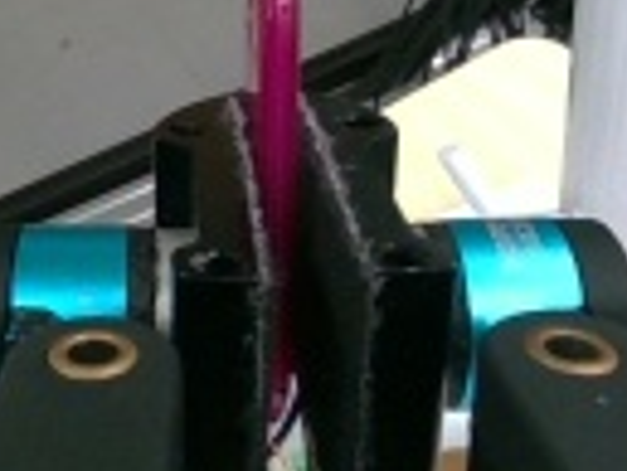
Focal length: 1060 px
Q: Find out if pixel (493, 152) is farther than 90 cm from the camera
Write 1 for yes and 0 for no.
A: 0
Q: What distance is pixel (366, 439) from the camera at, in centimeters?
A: Roughly 8.6 cm.
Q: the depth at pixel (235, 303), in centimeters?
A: Roughly 8.2 cm.
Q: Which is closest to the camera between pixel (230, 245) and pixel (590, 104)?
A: Pixel (230, 245).
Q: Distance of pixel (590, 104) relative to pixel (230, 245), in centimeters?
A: Roughly 13.4 cm.
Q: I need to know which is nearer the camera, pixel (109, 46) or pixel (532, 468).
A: Pixel (532, 468).
